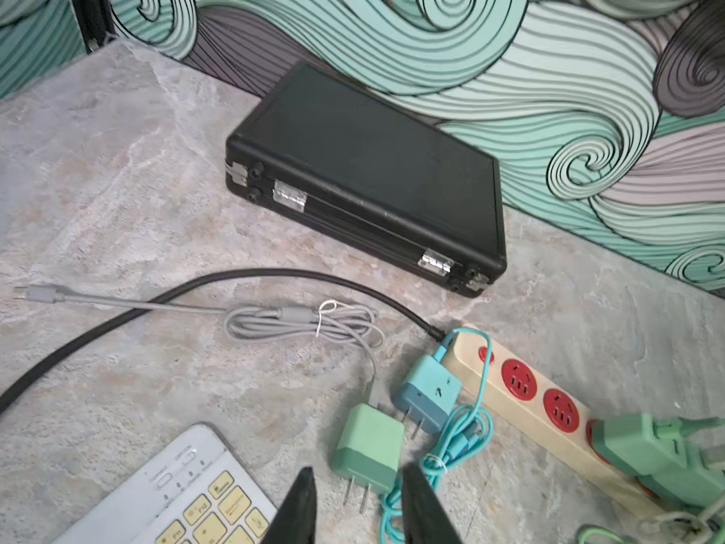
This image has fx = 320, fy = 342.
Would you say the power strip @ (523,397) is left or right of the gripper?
Right.
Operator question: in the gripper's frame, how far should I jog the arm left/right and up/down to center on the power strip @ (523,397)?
14.7 centimetres to the right, 12.0 centimetres down.
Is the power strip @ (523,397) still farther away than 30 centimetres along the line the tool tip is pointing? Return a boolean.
False
